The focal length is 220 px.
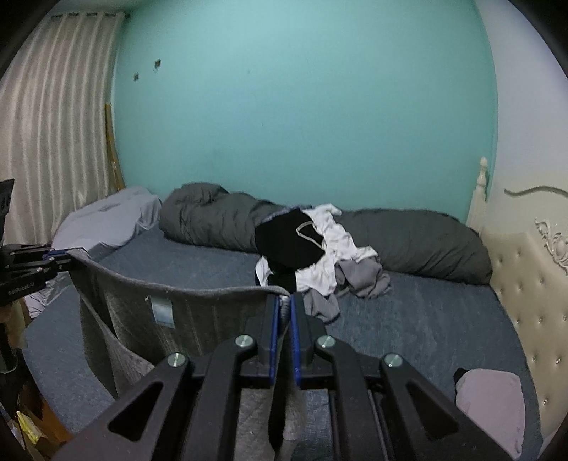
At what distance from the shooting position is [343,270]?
0.768 metres

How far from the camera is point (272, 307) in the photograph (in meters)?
0.104

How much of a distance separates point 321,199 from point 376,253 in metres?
0.517

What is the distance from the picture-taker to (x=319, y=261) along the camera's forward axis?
0.767 m

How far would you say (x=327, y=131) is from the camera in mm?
1024

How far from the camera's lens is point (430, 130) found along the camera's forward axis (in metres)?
0.838

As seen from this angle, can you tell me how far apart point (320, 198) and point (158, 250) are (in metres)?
0.926

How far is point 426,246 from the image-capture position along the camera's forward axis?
78.2 centimetres

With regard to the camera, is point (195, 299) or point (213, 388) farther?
point (195, 299)

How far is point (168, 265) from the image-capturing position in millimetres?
897

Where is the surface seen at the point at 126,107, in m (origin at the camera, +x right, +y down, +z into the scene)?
(-1.334, -1.151, 1.217)

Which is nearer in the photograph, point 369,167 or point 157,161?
point 369,167

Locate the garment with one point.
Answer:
(170, 318)

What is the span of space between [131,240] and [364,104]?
1.494 metres

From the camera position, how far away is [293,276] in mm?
730

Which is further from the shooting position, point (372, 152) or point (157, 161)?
point (157, 161)

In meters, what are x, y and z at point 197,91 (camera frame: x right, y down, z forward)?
(-0.548, -0.973, 1.070)

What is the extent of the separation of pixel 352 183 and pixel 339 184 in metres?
0.071
